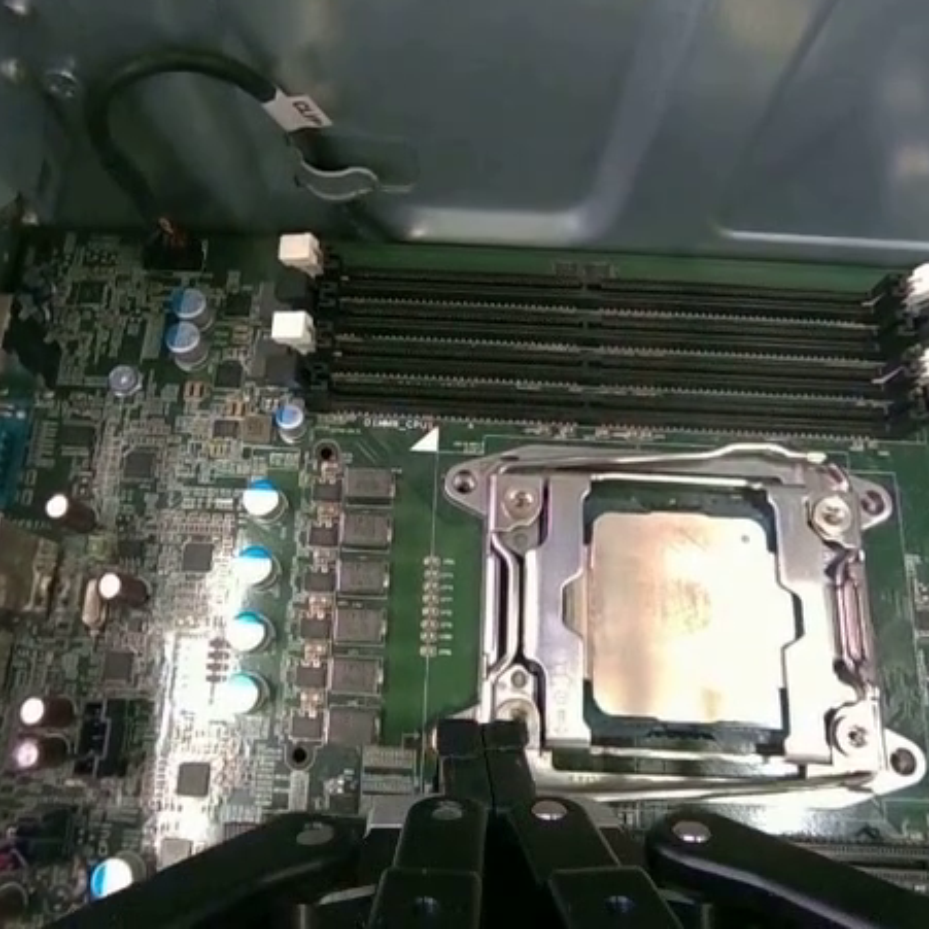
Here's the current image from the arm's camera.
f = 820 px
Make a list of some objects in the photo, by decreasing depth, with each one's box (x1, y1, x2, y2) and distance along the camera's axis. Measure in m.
- black RAM slot: [338, 268, 871, 325], 0.197 m
- black RAM slot: [323, 307, 878, 356], 0.196 m
- black RAM slot: [334, 346, 880, 398], 0.193 m
- black RAM slot: [328, 336, 888, 385], 0.192 m
- blue silver capacitor: [171, 286, 214, 332], 0.192 m
- black RAM slot: [325, 377, 886, 435], 0.191 m
- blue silver capacitor: [165, 321, 210, 373], 0.189 m
- blue silver capacitor: [274, 402, 307, 443], 0.183 m
- silver screw: [812, 496, 853, 534], 0.180 m
- silver screw: [41, 66, 80, 101], 0.157 m
- silver screw: [674, 820, 711, 845], 0.109 m
- silver screw: [297, 824, 334, 847], 0.108 m

